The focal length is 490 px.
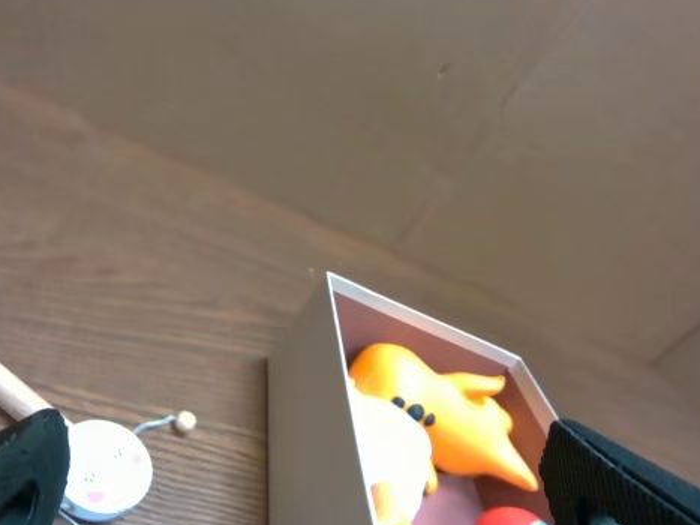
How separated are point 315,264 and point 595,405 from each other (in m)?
0.450

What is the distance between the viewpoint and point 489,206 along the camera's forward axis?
72.1 centimetres

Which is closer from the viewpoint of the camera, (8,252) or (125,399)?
(125,399)

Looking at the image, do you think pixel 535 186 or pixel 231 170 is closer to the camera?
pixel 231 170

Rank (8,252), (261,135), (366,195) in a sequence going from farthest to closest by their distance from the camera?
(366,195)
(261,135)
(8,252)

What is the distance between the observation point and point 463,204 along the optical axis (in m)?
0.710

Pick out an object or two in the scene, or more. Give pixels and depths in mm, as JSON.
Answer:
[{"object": "charm", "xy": [108, 470], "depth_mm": 228}, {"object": "orange toy", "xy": [441, 419], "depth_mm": 347}]

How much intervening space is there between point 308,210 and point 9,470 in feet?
1.950

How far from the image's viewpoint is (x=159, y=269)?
1.278ft

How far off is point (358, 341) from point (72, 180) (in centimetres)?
29.1

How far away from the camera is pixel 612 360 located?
3.014ft

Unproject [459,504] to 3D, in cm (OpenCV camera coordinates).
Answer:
(8.2, 18.3, 37.4)

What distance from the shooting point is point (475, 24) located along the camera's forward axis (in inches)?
22.31

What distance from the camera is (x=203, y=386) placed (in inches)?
12.58

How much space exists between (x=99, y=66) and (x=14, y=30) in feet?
0.274

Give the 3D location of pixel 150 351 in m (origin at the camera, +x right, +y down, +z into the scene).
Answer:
(-0.134, 0.060, 0.316)

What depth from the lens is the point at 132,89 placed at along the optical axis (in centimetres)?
51.5

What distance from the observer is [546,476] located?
0.098 m
